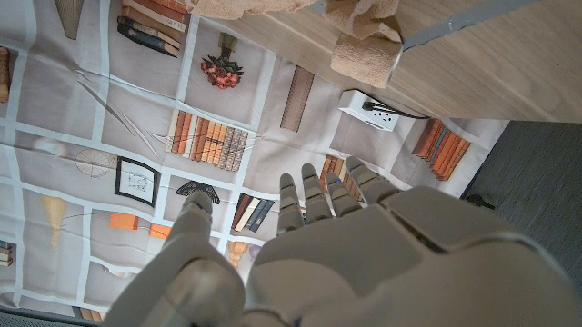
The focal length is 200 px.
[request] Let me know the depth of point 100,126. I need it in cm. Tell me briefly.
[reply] About 49.0 cm from the camera.
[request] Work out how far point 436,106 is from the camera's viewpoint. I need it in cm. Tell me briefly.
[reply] Around 37.7 cm.
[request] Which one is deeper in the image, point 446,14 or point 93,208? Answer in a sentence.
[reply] That would be point 93,208.
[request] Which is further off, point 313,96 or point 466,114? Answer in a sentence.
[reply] That would be point 313,96.
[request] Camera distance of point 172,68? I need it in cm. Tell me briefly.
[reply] About 47.8 cm from the camera.
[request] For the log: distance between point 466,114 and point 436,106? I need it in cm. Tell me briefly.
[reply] About 4.5 cm, straight-line.
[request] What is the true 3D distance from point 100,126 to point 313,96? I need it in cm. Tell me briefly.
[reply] 53.0 cm or so.
